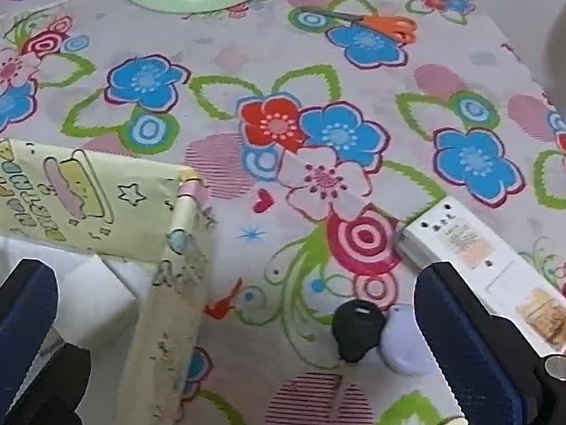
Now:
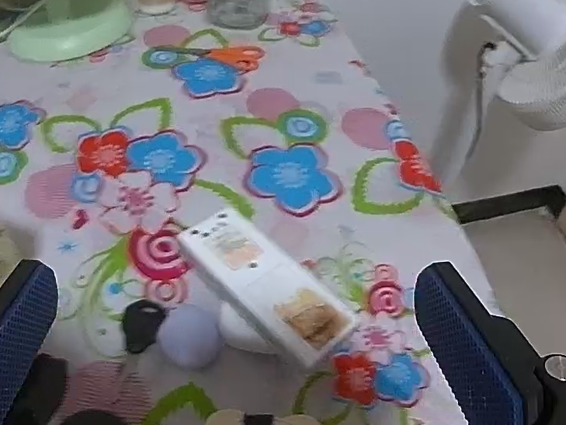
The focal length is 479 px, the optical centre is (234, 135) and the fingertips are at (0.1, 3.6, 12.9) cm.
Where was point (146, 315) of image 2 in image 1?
[361, 316]
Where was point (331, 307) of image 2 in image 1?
[562, 307]
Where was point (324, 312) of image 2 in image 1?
[557, 313]
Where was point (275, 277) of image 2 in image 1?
[510, 276]
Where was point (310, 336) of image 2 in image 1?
[550, 339]
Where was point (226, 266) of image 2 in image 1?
[465, 264]
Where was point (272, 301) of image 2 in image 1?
[513, 302]
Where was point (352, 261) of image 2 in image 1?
[545, 257]
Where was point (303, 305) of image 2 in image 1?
[540, 306]
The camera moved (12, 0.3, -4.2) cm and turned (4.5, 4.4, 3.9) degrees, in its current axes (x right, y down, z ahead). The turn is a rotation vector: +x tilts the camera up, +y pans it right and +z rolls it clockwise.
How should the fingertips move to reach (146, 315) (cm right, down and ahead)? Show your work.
In image 1: (361, 316)
Lens distortion: too large to triangulate
Depth ~ 29.6 cm
Right of the camera ~ -5.8 cm
Down from the camera ~ 11.8 cm
Offset = (right, down, depth) - fingertips = (-5.8, 11.8, 29.6) - (0.1, 3.6, 12.9) = (-5.9, 8.2, 16.7) cm
Would closing now pinch that exact spot? no
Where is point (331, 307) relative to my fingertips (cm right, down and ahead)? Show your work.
In image 1: (562, 307)
Lens distortion: too large to triangulate
Depth ~ 25.8 cm
Right of the camera ~ 5.5 cm
Down from the camera ~ 9.8 cm
Offset = (right, down, depth) - fingertips = (5.5, 9.8, 25.8) - (0.1, 3.6, 12.9) = (5.4, 6.2, 12.9) cm
Would closing now pinch that exact spot? no
